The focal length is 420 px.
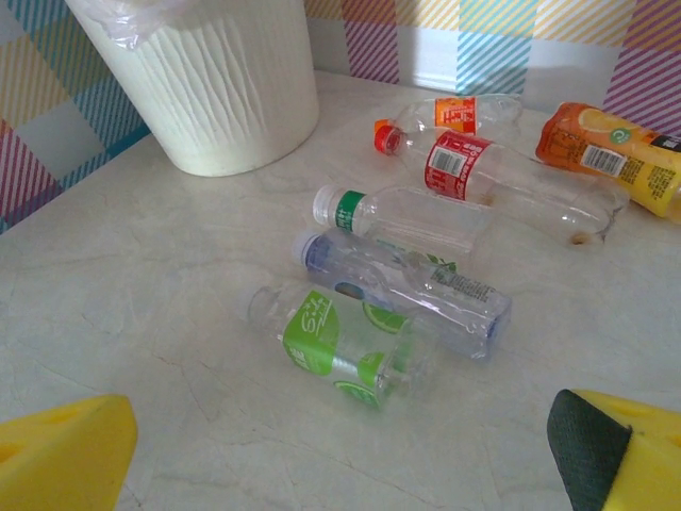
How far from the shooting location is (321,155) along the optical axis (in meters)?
0.514

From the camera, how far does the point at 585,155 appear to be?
0.374 metres

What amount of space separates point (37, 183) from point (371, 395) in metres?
0.593

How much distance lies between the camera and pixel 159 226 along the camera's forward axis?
1.573 ft

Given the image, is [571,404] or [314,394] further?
[314,394]

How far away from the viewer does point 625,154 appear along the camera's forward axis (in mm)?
350

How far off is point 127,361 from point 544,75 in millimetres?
529

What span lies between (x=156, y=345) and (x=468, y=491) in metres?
0.274

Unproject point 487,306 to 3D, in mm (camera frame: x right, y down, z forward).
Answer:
(102, 33, 280)

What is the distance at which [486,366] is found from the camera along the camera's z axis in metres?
0.304

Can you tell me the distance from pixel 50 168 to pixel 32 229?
0.425ft

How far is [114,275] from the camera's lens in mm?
439

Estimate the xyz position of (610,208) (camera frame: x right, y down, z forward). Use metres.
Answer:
(0.213, -0.038, 0.321)

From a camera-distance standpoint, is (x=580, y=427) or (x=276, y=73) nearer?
(x=580, y=427)

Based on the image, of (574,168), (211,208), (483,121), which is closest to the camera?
(574,168)

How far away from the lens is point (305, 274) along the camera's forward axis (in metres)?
0.392

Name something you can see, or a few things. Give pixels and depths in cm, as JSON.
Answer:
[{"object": "green-labelled bottle", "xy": [332, 343], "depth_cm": 27.4}, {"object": "table", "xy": [149, 320], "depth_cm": 38.9}]

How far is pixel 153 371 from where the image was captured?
1.154ft
